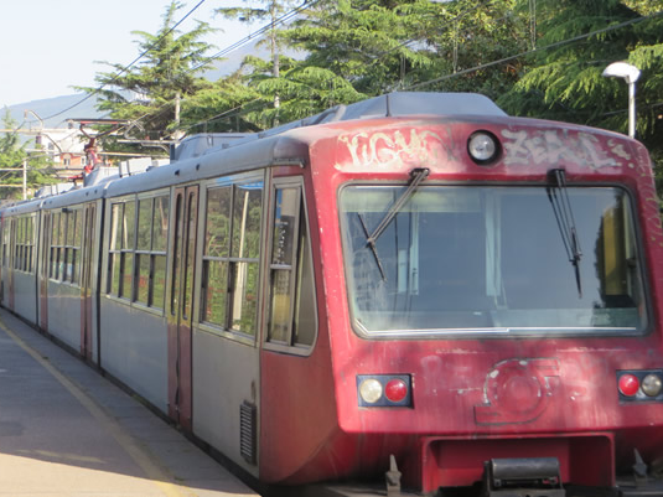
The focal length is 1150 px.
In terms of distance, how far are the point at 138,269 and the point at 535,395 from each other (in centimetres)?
683

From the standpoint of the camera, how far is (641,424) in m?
6.45

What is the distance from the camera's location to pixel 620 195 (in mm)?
6916

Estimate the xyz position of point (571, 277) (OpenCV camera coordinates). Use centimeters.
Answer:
(140, 17, 670)

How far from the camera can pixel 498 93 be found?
3282 cm

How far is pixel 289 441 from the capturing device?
6802mm

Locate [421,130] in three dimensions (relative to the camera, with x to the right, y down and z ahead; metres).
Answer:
(0.53, -0.69, 6.72)

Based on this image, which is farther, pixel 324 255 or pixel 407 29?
pixel 407 29

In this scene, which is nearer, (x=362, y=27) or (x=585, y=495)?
(x=585, y=495)

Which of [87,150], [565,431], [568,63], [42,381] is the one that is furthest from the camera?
[87,150]

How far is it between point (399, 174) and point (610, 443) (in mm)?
1921

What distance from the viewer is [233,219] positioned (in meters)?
8.19

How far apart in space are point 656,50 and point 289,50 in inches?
920

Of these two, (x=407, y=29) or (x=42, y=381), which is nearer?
(x=42, y=381)

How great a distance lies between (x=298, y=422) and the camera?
6689mm

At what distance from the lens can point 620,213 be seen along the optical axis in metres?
6.89

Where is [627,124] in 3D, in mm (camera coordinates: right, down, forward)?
(6039, -2527, 23386)

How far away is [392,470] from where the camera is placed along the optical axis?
6.24m

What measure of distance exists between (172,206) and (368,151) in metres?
4.00

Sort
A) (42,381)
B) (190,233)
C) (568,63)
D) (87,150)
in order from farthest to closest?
(87,150)
(568,63)
(42,381)
(190,233)

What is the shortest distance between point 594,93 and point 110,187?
1260 centimetres

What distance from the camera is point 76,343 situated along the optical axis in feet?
57.5

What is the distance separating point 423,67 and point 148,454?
28.1 metres
